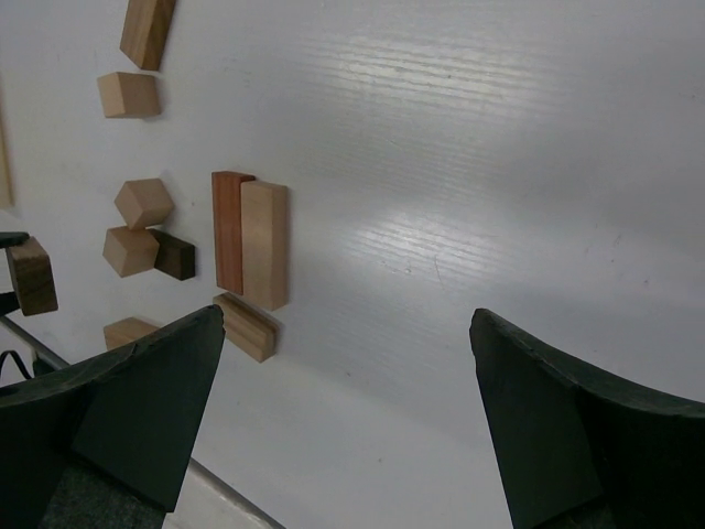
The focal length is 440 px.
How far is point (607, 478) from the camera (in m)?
0.066
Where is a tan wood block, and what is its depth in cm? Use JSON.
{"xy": [266, 201], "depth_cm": 28.8}
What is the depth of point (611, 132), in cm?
18.8
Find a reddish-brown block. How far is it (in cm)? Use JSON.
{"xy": [226, 182], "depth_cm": 30.3}
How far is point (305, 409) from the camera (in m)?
0.341
